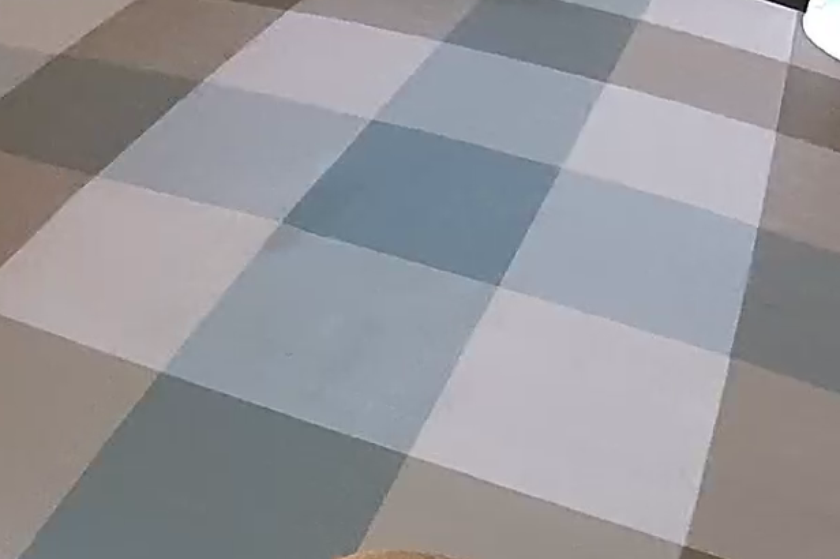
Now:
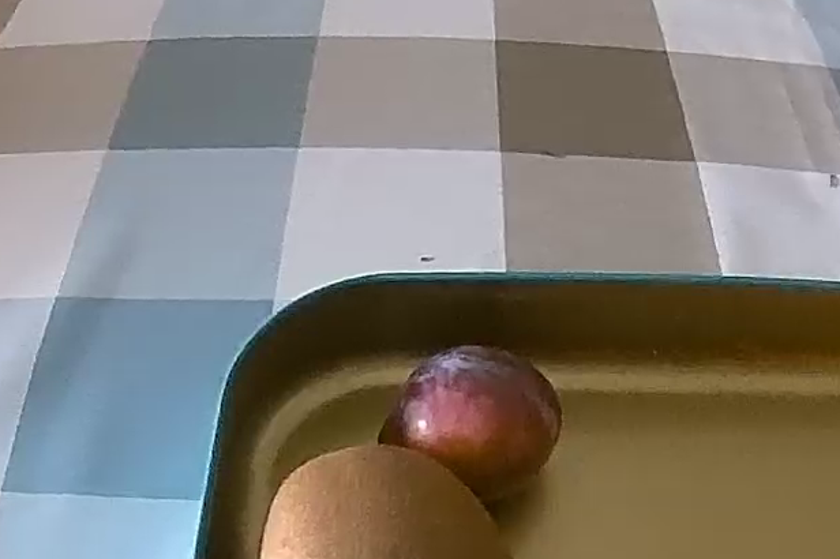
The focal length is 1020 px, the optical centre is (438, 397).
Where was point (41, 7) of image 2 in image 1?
[59, 252]
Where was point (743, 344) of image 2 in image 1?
out of view
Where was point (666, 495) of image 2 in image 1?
out of view
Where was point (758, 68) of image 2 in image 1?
out of view
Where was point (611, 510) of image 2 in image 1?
out of view
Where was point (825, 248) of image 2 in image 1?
out of view
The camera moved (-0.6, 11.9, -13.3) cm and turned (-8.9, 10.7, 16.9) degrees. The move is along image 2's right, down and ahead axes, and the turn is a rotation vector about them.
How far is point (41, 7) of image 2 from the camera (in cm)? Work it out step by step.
Same point in image 1: (59, 252)
Lens distortion: too large to triangulate
Estimated depth ≈ 37.3 cm
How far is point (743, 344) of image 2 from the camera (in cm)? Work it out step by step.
Same point in image 1: out of view, so can't triangulate
Estimated depth ≈ 26.0 cm
